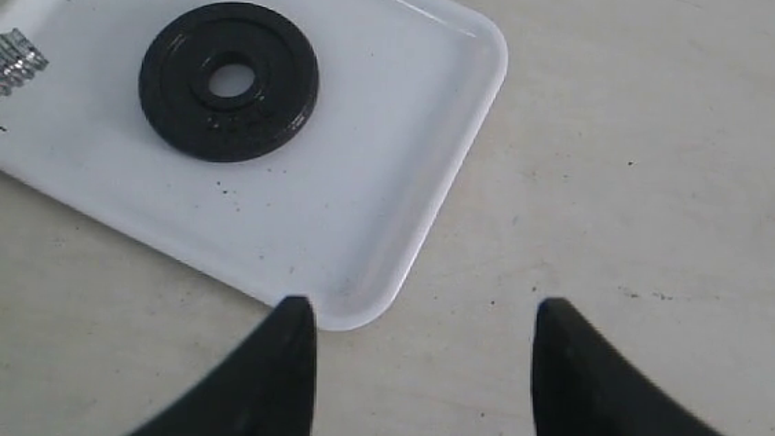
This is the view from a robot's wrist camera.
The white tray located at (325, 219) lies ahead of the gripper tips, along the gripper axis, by 21.2 centimetres.
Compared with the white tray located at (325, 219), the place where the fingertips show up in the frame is lower.
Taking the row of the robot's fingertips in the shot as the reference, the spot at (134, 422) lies below it.
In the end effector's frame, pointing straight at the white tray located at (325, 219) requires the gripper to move down.
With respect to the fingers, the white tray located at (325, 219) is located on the left.
